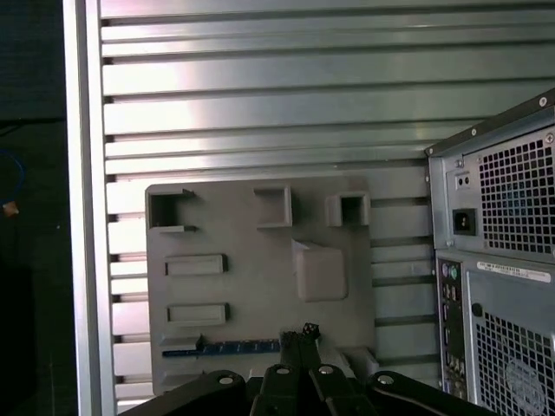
the depth at the thin blue-green strip @ (x=226, y=347) (centimeters)?
Answer:
Approximately 31.5 cm
the depth at the point at (x=394, y=303) (centimeters)?
Answer:
Approximately 34.2 cm
the depth at the fixture block @ (x=259, y=277) (centimeters)?
Answer:
Approximately 33.2 cm
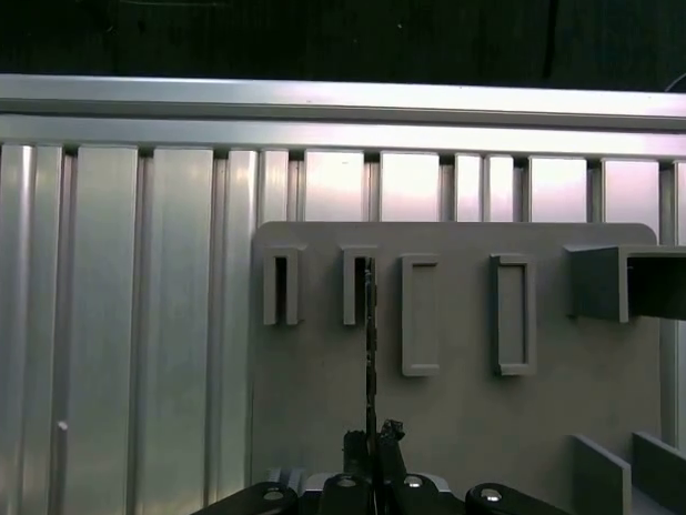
the depth at the fixture @ (x=464, y=414) (centimeters)?
Answer:
Approximately 22.1 cm
the depth at the point at (x=135, y=255) (centimeters)?
Answer:
Approximately 22.5 cm
the depth at the point at (x=330, y=249) (centimeters)?
Answer:
Approximately 22.1 cm
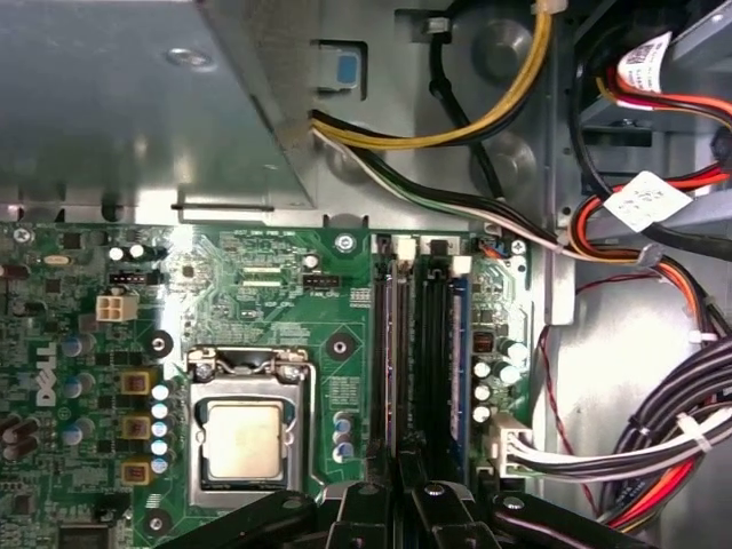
the depth at the processor socket @ (x=243, y=440) (centimeters)?
Answer:
Approximately 18.3 cm
the depth at the point at (x=530, y=323) (centimeters)?
Answer:
Approximately 19.4 cm
the depth at the point at (x=643, y=71) (centimeters)?
Answer:
Approximately 13.5 cm
